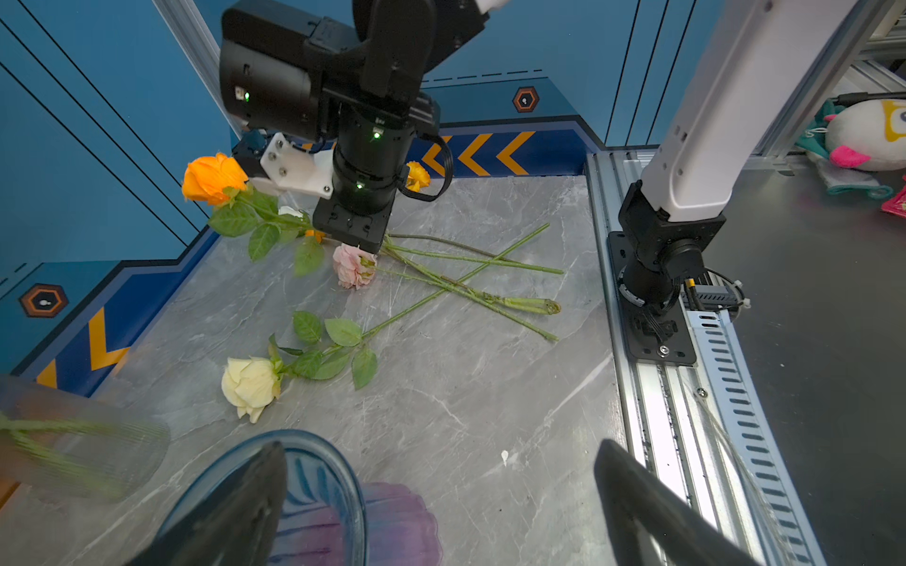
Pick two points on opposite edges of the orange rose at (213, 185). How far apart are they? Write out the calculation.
True span ≈ 5.8 cm
Opposite edges: (209, 203), (222, 154)
Span in pixels = √((222 − 209)² + (203 − 154)²) = 51 px
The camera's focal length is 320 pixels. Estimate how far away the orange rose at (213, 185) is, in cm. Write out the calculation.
Distance from the camera = focal length × true span / span in pixels = 320 × 5.8 / 51 = 36.4 cm
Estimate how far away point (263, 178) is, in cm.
30.0
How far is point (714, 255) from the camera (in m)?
0.446
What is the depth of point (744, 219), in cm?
47.7
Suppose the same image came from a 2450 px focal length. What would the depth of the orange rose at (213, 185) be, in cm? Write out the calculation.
Distance from the camera = focal length × true span / span in pixels = 2450 × 5.8 / 51 = 278.6 cm
